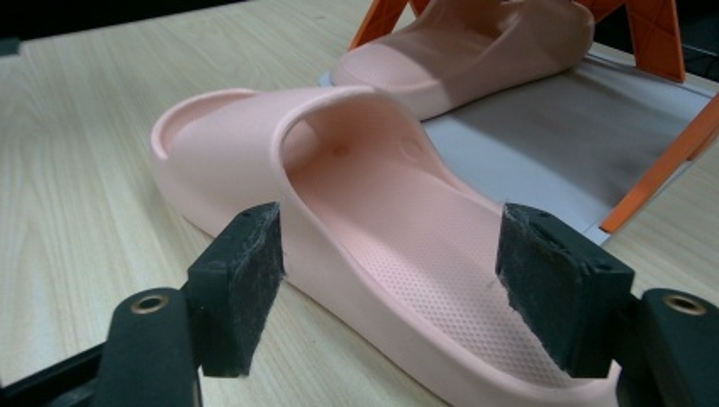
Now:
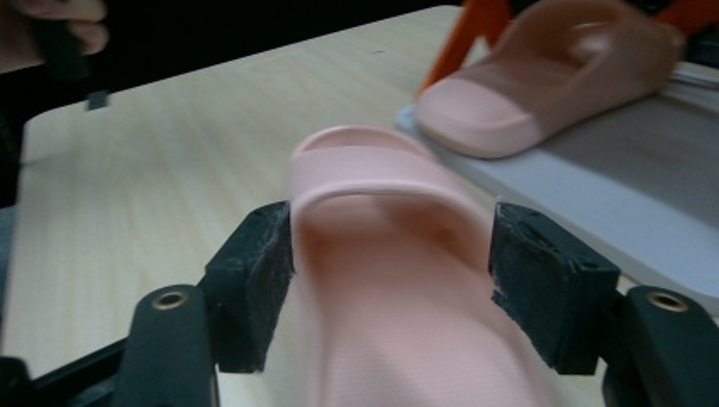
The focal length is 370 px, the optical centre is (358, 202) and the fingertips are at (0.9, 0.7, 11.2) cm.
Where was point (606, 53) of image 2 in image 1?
[516, 27]
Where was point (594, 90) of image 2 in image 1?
[505, 63]
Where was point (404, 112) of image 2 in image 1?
[326, 75]
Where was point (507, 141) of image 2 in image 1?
[418, 106]
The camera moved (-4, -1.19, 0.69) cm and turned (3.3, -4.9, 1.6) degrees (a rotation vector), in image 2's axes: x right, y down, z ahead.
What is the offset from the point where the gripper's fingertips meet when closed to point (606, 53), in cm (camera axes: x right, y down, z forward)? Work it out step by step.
In image 1: (516, 27)
Lens distortion: small
Without the rotation = (516, 27) rotated by (-3.3, 4.9, -1.6) degrees = (545, 41)
Parallax in x = 545 - 606 = -61 px
Pixels from centre = 545 - 358 = 187 px
Depth = (focal length · move right - pixels from centre · move ahead) / parallax = (370 · (-4) - 187 · 0.69) / (-61) = (-1480 - 129.03) / (-61) = -1609.03 / (-61) = 26.4 cm
Right of the camera ≈ 17.9 cm
Down from the camera ≈ -10.8 cm
Offset = (right, down, depth) - fingertips = (17.9, -10.8, 26.4) - (0.9, 0.7, 11.2) = (17.0, -11.5, 15.2) cm
Between the fingers? no
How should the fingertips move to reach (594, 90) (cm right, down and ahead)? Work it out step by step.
In image 1: (505, 63)
Lens distortion: small
Without the rotation = (505, 63) rotated by (-3.3, 4.9, -1.6) degrees = (536, 78)
Parallax in x = 536 - 594 = -58 px
Pixels from centre = 536 - 358 = 178 px
Depth = (focal length · move right - pixels from centre · move ahead) / parallax = (370 · (-4) - 178 · 0.69) / (-58) = (-1480 - 122.82) / (-58) = -1602.82 / (-58) = 27.6 cm
Right of the camera ≈ 17.8 cm
Down from the camera ≈ -8.5 cm
Offset = (right, down, depth) - fingertips = (17.8, -8.5, 27.6) - (0.9, 0.7, 11.2) = (16.9, -9.2, 16.4) cm
Between the fingers? no
